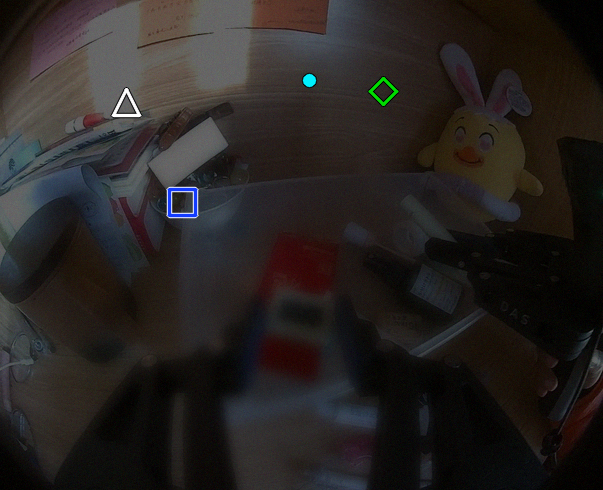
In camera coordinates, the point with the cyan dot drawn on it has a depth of 22.3 cm.
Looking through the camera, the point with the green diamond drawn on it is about 25.0 cm away.
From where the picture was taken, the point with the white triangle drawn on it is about 16.6 cm away.
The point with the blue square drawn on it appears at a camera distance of 19.3 cm.
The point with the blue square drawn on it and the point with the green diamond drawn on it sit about 28.4 cm from each other.
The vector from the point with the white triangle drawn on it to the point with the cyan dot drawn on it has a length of 21.7 cm.
